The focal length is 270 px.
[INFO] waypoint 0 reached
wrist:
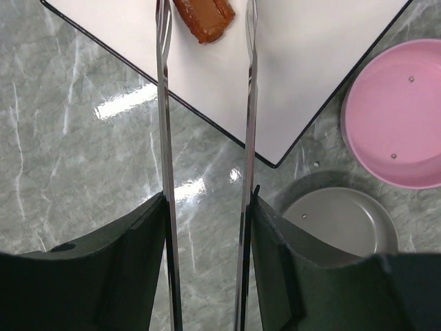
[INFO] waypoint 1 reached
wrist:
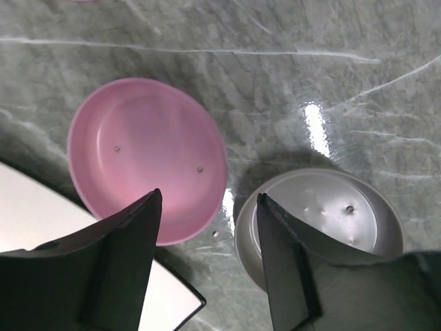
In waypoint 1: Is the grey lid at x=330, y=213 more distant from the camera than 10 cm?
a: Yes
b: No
a: Yes
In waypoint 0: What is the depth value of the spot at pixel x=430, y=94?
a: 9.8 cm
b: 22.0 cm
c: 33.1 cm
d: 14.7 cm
b: 22.0 cm
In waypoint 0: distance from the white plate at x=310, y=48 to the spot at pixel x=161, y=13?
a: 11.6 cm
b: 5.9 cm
a: 11.6 cm
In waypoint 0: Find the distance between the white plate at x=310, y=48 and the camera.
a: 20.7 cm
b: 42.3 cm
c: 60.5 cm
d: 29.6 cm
a: 20.7 cm
